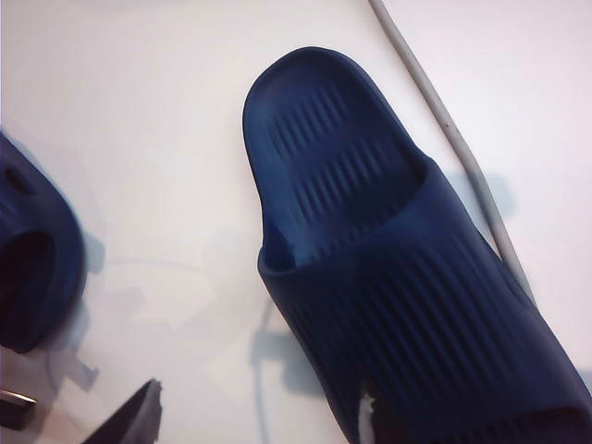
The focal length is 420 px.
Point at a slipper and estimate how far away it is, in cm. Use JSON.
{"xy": [408, 316], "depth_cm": 16.9}
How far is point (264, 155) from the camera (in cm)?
26.1
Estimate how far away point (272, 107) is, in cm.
26.5
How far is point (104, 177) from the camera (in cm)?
36.1
